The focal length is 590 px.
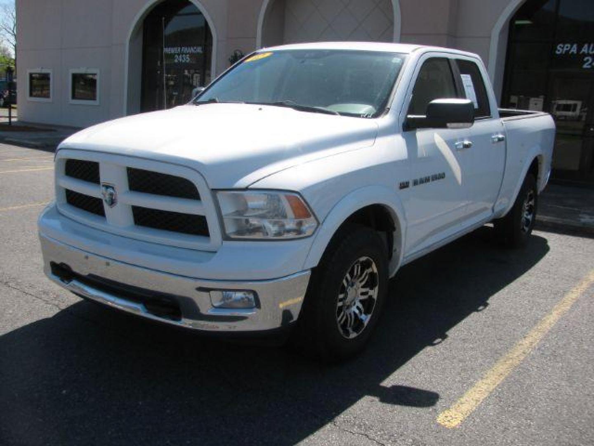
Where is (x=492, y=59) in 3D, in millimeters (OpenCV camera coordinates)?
(4078, -3408, 12219)

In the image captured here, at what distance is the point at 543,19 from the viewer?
40.2 feet

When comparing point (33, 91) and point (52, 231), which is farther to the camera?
point (33, 91)

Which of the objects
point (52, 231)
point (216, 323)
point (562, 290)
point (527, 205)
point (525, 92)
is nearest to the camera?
point (216, 323)

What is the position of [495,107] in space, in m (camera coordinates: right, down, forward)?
(1.88, -1.10, 5.55)

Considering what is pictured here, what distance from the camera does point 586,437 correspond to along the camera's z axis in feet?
9.89

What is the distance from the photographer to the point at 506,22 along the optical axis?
1214 cm

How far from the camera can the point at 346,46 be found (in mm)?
4613

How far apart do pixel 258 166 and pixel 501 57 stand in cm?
1092

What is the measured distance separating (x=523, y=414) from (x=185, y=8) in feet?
61.2

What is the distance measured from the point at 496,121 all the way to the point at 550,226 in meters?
3.30

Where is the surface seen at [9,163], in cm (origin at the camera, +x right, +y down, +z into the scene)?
(-598, -123, 1219)

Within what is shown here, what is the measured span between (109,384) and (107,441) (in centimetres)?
55

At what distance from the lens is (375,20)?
13906mm

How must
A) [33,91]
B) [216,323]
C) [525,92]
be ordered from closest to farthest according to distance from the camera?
[216,323]
[525,92]
[33,91]

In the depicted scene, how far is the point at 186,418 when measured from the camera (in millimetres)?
3014

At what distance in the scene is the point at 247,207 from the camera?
2.97 metres

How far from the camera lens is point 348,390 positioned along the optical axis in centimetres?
336

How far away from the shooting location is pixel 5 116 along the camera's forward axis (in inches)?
1156

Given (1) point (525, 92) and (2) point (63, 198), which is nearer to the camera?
(2) point (63, 198)

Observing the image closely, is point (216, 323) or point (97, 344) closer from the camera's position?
point (216, 323)

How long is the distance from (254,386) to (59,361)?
120 cm

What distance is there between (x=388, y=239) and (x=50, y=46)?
2287 cm
